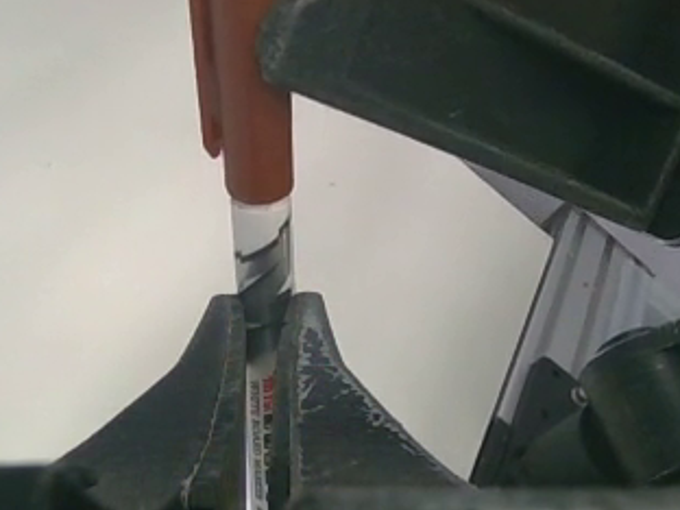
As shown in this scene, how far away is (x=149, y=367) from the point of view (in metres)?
0.430

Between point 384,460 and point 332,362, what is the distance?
0.031m

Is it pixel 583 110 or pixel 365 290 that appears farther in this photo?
pixel 365 290

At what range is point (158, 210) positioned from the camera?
1.614ft

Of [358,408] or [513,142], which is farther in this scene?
[513,142]

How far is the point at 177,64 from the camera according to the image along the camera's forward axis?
1.895 ft

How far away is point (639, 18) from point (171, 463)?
11.8cm

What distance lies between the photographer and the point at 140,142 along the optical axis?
0.516 meters

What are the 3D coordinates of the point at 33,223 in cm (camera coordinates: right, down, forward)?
(-16.0, -1.7, 44.0)

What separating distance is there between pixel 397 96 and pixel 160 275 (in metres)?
0.354

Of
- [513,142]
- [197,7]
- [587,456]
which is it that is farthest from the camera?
[587,456]

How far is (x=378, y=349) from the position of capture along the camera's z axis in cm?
52.6

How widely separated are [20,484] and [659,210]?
142 mm

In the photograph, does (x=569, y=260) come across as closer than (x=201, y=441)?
No

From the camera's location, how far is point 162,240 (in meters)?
0.481

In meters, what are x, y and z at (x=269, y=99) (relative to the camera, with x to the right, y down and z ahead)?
(-0.010, -0.023, 0.122)

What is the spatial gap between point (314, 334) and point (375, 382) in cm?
39.1

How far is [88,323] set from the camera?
42.4 centimetres

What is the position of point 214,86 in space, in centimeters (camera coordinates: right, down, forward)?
(-1.8, -2.5, 12.3)

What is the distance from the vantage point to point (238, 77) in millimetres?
119

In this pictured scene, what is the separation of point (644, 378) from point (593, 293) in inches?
10.52

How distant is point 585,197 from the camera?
0.511 feet

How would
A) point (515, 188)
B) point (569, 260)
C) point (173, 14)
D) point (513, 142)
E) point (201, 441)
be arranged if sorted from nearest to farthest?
point (201, 441)
point (513, 142)
point (173, 14)
point (569, 260)
point (515, 188)
